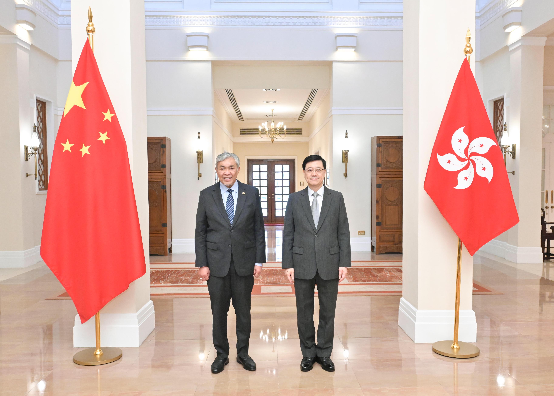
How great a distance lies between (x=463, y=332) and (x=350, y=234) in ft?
20.3

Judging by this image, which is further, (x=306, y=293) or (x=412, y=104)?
(x=412, y=104)

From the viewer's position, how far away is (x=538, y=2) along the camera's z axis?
7.32m

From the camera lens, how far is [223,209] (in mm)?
3444

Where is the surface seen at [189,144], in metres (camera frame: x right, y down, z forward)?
(-1.95, -1.20, 9.69)

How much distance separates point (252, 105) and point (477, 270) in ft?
30.0

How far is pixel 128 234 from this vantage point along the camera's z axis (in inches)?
147

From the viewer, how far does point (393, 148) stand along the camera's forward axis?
9467 mm

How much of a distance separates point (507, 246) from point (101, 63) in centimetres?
777

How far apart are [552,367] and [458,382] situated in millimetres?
890

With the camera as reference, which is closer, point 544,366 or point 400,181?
point 544,366

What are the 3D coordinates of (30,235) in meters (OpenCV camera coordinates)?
(-4.65, 0.72, 8.15)

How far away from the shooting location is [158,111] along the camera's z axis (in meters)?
9.68

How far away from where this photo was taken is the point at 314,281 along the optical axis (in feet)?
11.5

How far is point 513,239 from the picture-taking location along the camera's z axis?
8.19m

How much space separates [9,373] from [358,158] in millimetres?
7927

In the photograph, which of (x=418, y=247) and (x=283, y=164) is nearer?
(x=418, y=247)

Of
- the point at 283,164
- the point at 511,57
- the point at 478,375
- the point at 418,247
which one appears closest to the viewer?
the point at 478,375

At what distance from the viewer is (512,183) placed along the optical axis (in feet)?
27.2

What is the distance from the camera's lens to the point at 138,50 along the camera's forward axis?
4224 millimetres

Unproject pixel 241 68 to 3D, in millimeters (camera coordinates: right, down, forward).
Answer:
(-825, -3047, 10218)

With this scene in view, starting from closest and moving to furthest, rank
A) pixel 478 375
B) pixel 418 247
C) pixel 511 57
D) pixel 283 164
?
pixel 478 375
pixel 418 247
pixel 511 57
pixel 283 164

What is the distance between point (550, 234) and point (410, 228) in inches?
212
